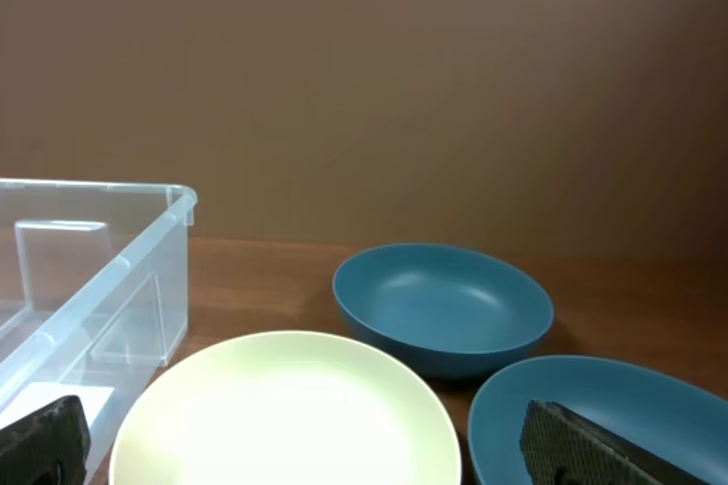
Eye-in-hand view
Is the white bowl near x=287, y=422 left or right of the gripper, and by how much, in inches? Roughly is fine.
left 1
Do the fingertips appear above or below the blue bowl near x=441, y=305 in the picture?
below
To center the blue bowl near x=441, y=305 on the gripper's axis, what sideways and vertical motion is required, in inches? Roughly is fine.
right 5 and down 7
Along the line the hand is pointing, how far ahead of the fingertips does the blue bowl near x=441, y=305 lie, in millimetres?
353
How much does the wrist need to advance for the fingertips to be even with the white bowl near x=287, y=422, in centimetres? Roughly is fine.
19
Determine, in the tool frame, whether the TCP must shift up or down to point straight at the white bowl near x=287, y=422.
down
